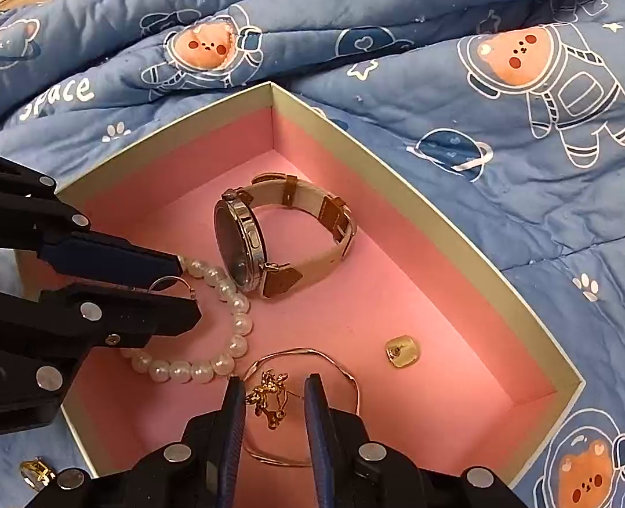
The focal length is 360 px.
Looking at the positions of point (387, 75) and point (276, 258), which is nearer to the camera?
point (276, 258)

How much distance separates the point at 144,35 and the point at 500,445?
1.062ft

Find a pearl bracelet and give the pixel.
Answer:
(214, 360)

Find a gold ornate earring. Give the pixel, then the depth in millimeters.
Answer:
(269, 396), 130 millimeters

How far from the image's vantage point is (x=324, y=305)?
0.16 m

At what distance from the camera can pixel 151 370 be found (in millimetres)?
133

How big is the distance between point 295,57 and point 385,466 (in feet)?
0.75

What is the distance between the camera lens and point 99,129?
7.95 inches

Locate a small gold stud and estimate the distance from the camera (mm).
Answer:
(402, 352), 147 mm

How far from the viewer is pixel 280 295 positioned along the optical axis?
15.9cm

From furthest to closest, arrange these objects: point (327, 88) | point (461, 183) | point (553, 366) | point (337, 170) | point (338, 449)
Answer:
point (327, 88), point (461, 183), point (337, 170), point (553, 366), point (338, 449)

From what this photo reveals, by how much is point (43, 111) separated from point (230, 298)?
0.21 meters

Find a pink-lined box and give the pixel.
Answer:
[364, 178]

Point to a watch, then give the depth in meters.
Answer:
(277, 239), 0.175 meters

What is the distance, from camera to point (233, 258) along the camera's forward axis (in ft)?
0.48

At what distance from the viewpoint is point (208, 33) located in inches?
8.05

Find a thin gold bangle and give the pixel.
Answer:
(335, 367)

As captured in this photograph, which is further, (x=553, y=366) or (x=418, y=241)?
(x=418, y=241)

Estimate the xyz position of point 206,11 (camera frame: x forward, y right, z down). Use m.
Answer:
(0.209, -0.071, -0.181)

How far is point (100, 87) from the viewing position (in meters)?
0.19

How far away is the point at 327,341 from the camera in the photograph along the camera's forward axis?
0.15 m

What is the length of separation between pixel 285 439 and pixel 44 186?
0.14m

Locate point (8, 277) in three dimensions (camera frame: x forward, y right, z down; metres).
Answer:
(0.147, -0.170, 0.008)
